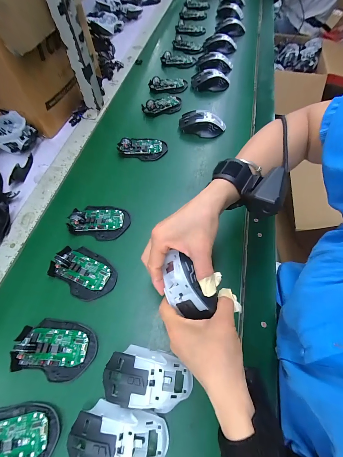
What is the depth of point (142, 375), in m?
0.260
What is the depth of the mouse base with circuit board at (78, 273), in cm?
35.5
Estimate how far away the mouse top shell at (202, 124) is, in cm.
53.0
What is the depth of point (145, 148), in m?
0.490
